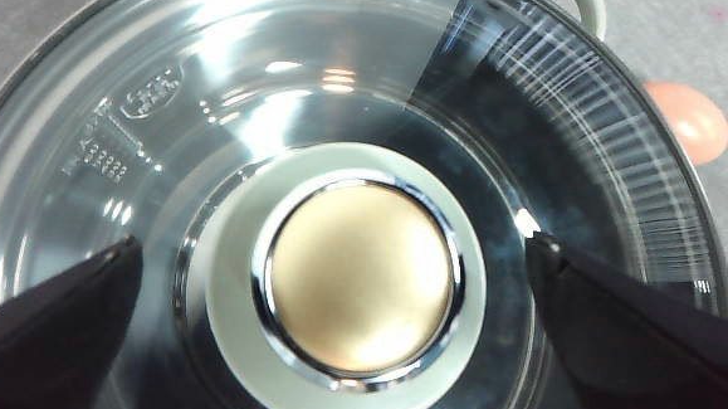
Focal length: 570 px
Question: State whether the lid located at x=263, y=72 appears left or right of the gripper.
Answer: Left.

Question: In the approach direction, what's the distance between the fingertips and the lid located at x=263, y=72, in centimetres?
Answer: 11.3 centimetres.

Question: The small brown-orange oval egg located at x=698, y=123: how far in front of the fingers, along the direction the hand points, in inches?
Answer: 7.1 inches.

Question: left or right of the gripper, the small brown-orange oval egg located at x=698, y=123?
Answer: Right.

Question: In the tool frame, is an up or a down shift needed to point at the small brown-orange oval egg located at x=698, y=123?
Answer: Down.

